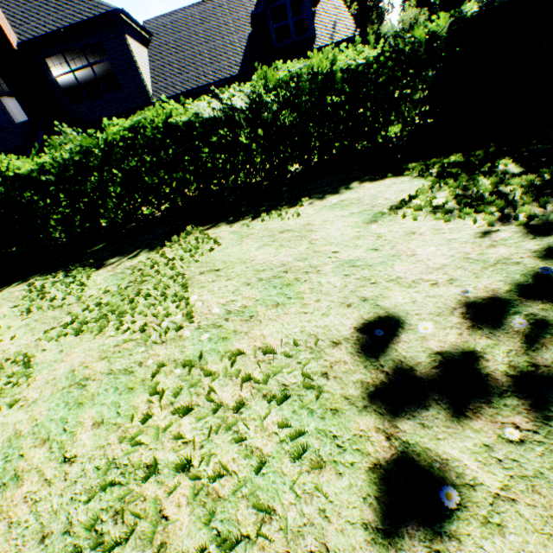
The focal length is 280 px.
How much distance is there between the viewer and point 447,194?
3.86 meters

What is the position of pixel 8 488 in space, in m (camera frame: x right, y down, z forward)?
(-1.92, 1.52, 1.98)

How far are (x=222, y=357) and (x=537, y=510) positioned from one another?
2.03 metres

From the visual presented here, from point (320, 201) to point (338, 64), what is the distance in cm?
325

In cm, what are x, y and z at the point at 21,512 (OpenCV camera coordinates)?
(-168, 155, 181)

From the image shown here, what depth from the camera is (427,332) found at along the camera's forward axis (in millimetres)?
1957

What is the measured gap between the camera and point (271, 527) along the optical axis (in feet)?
4.57

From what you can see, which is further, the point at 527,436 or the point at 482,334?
the point at 482,334

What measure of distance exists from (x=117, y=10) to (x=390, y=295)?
55.2ft

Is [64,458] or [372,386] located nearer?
[372,386]

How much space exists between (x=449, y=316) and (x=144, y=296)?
3495 millimetres

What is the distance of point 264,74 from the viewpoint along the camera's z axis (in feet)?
19.0

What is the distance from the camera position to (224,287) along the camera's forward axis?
336cm

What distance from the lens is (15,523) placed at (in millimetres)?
1770

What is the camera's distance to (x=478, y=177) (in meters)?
4.04

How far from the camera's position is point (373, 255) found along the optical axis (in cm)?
304

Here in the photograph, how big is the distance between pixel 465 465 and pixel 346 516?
2.06ft

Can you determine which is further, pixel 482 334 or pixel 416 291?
pixel 416 291

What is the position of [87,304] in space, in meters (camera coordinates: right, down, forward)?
(-2.94, 0.44, 4.30)

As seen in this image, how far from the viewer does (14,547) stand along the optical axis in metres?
1.66

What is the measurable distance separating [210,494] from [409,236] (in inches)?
119

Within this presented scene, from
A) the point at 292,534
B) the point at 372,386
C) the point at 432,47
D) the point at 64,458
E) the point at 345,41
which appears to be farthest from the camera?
the point at 345,41

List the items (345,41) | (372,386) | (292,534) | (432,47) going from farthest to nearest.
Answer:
1. (345,41)
2. (432,47)
3. (372,386)
4. (292,534)
